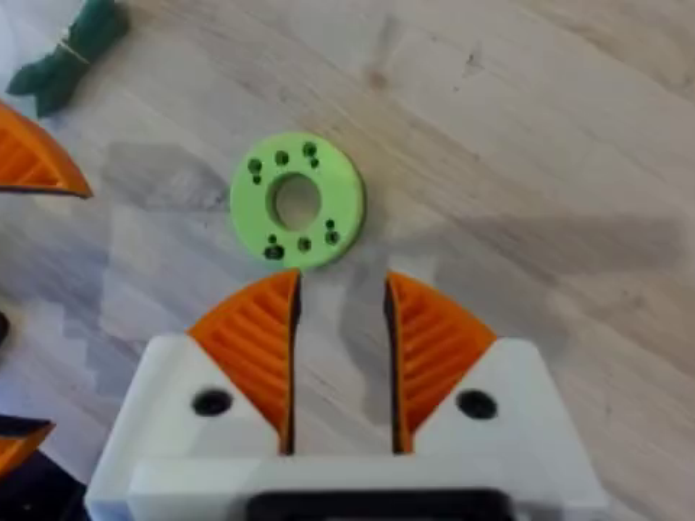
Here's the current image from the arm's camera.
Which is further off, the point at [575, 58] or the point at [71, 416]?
The point at [71, 416].

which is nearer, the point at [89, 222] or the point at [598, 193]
The point at [598, 193] is closer.

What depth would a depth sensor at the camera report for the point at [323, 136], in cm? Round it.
The point at [323, 136] sits about 36 centimetres away.

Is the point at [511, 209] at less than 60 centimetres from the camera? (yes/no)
yes

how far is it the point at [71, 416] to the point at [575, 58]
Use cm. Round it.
~43 centimetres

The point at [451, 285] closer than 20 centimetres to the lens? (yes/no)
no

